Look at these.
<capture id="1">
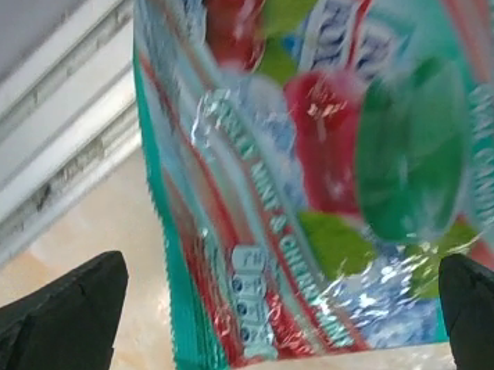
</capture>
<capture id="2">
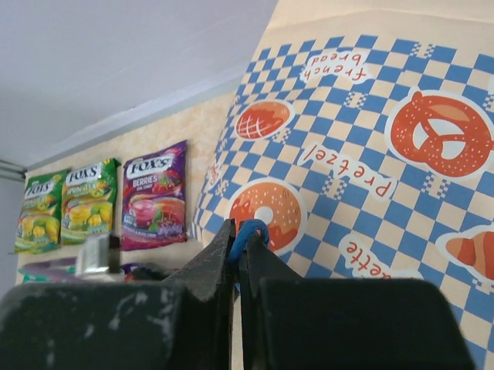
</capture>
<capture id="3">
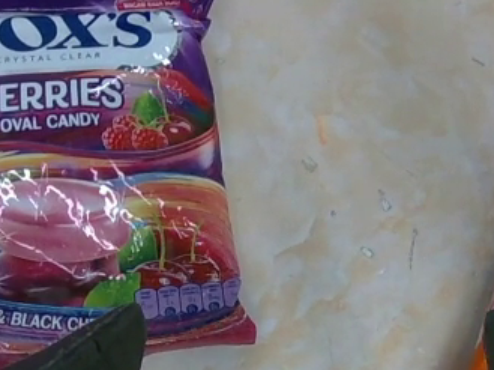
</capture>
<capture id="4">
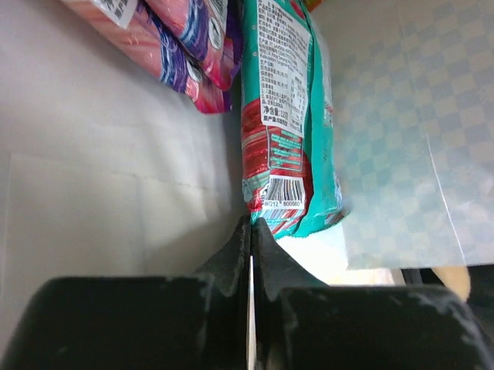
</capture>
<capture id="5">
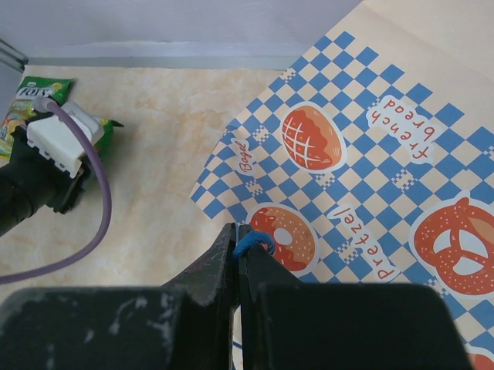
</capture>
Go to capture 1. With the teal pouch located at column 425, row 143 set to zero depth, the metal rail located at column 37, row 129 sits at fifty-six millimetres.
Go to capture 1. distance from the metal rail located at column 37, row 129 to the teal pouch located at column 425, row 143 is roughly one hundred thirty-seven millimetres
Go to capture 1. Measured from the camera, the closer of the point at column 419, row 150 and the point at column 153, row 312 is the point at column 419, row 150.
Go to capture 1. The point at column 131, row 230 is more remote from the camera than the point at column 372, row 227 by forty-three millimetres.
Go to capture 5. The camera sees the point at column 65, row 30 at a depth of five hundred twenty-three millimetres.
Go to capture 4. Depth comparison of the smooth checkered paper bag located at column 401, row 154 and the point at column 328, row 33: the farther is the point at column 328, row 33.
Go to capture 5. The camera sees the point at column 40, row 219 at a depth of five hundred three millimetres.
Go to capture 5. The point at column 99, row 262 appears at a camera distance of four hundred forty-five millimetres.
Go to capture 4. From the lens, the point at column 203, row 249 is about one hundred twenty-eight millimetres away.
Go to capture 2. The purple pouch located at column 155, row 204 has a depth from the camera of four hundred sixty-two millimetres.
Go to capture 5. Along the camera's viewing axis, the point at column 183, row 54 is four hundred seventy-six millimetres out.
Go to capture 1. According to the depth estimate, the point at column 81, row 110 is one hundred ninety-six millimetres from the camera.
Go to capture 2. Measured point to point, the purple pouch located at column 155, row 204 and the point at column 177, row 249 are seventy-seven millimetres apart.
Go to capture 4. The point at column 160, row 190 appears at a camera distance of one hundred eighteen millimetres.
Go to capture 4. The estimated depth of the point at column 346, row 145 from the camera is two hundred thirty-five millimetres.
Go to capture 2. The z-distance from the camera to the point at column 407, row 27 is one hundred sixty-nine millimetres.
